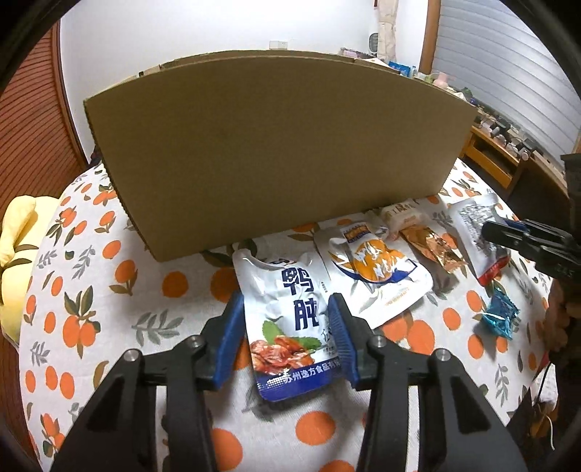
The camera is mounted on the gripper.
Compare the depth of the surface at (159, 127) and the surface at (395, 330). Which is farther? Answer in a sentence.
It's the surface at (395, 330).

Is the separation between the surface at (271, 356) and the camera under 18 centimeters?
Yes.

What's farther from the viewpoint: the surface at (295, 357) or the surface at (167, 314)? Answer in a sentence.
The surface at (167, 314), it's more distant.

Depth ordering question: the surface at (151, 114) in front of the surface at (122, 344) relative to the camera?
Yes.

